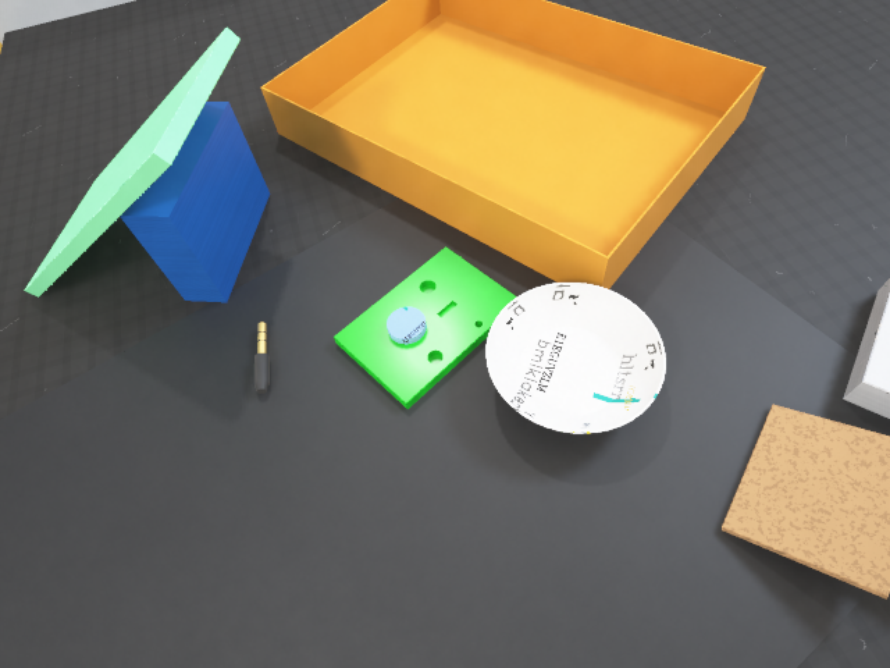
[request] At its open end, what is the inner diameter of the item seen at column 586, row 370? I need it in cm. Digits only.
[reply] 11
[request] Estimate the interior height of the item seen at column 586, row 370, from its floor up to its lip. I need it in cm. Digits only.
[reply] 2
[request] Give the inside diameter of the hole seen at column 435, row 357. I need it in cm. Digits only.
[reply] 1
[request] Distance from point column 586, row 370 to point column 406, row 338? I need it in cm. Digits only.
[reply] 13
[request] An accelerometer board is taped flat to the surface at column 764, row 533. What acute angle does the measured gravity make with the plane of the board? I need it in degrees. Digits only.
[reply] 71
